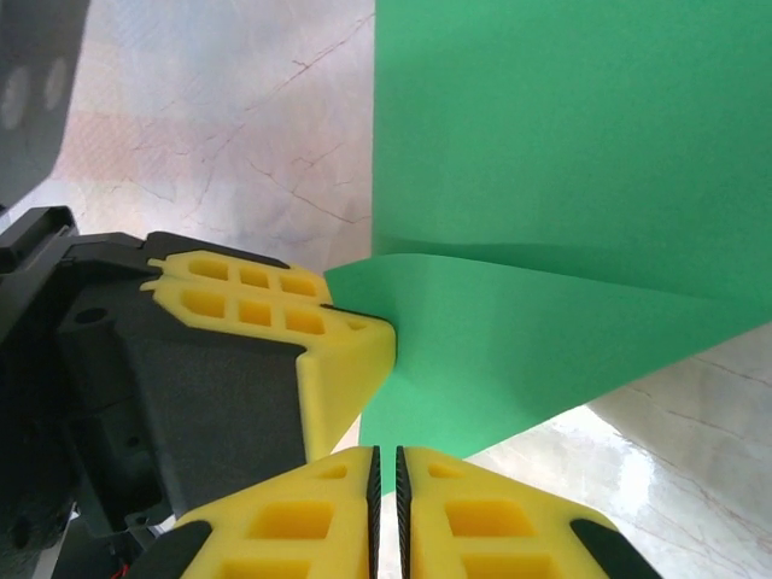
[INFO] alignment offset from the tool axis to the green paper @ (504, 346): right by 27 millimetres, then up by 12 millimetres
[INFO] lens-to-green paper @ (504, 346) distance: 111 millimetres
